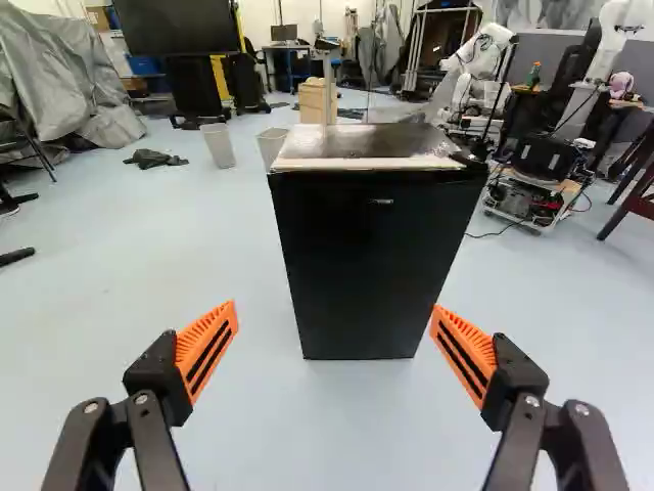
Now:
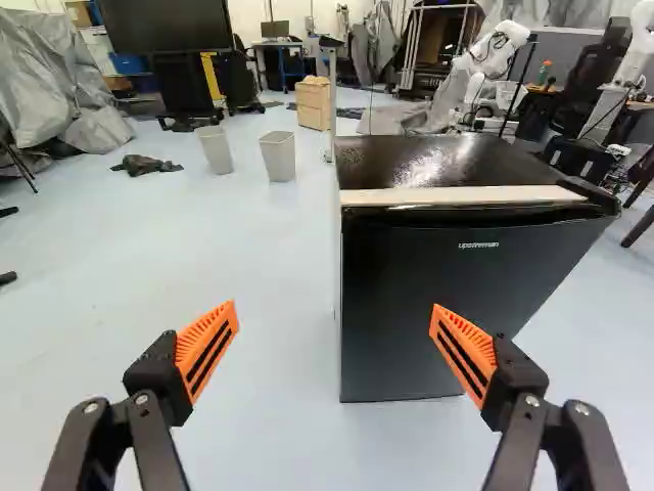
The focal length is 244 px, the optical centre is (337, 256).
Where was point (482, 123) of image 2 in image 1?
[469, 121]
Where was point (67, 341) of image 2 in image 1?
[76, 303]
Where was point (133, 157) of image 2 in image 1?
[143, 151]
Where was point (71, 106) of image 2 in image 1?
[88, 104]
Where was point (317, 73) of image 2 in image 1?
[324, 75]
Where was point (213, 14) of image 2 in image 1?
[221, 18]
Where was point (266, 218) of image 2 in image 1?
[259, 207]
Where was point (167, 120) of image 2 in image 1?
[177, 118]
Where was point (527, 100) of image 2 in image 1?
[517, 100]
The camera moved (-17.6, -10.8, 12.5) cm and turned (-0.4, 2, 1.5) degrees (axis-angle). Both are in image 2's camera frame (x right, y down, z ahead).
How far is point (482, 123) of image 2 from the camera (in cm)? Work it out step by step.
Same point in image 1: (469, 121)
Lens distortion: small
Without the rotation = (469, 121) rotated by (0.4, -2, -1.5) degrees = (455, 118)
Shift in x = 455 - 482 = -27 px
Pixels from centre = 455 - 337 = 118 px
Depth = (focal length × move right - pixels from centre × move ahead) / shift = (244 × (-17.6) - 118 × 12.5) / (-27) = (-4294.4 - 1475) / (-27) = -5769.4 / (-27) = 213.7 cm
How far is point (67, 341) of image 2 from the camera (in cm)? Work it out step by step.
Same point in image 1: (76, 303)
Lens distortion: too large to triangulate
Depth ≈ 107.2 cm
